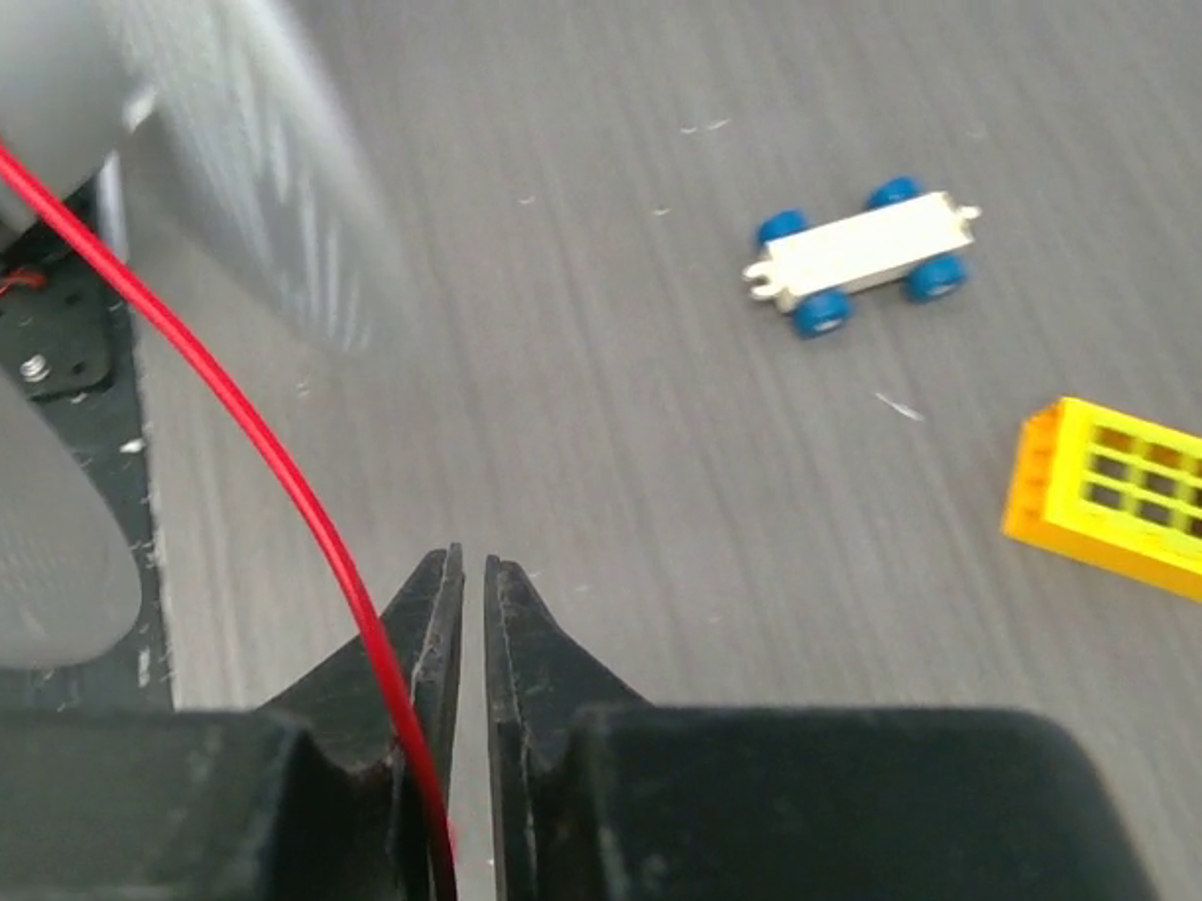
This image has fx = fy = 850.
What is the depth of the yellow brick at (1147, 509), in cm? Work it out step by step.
Physical size: about 7.0 cm
Endpoints: (1126, 575), (1173, 429)
Apparent size = sqrt((1173 - 1126)^2 + (575 - 429)^2) = 153 px
Depth = focal length * physical size / apparent size = 850 * 7.0 / 153 = 38.9 cm
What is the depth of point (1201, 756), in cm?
37.6
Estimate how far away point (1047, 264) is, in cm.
44.7
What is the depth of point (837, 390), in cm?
42.8
